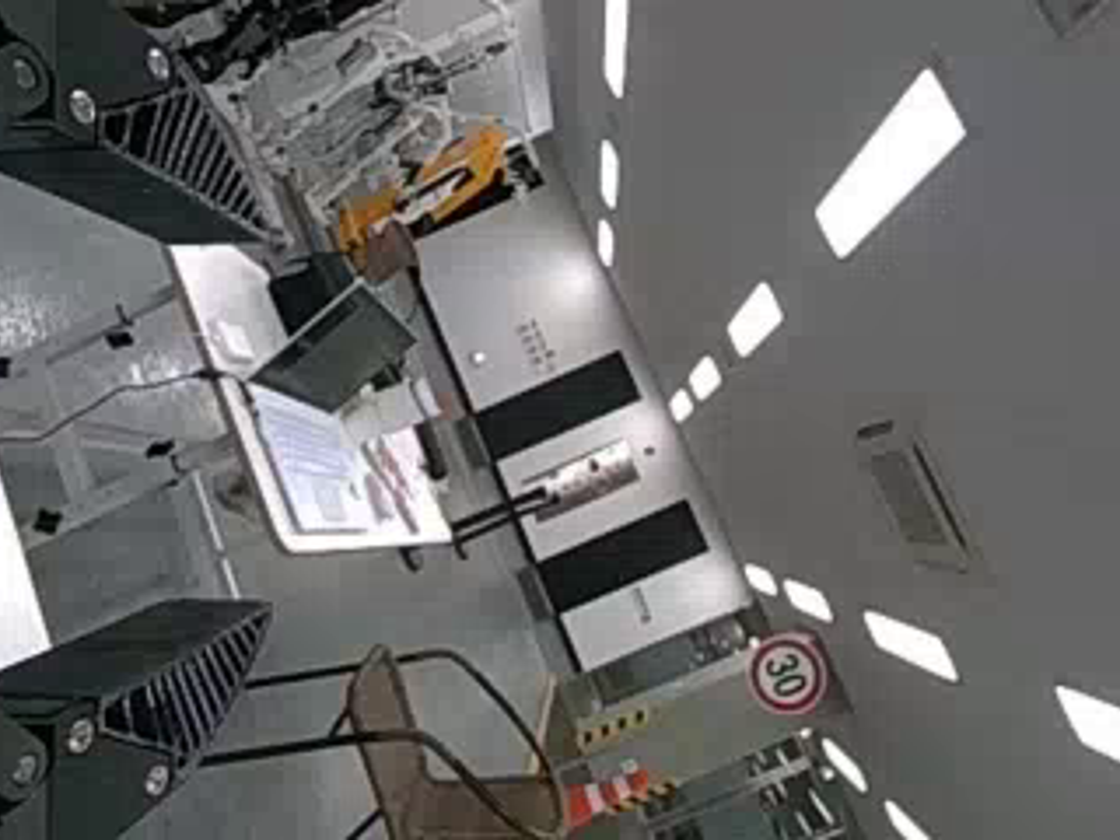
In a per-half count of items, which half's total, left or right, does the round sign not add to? left
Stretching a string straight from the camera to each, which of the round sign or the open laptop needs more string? the round sign
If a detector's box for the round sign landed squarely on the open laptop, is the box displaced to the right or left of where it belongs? left
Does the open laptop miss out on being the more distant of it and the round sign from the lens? yes
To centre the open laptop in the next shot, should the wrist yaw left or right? left
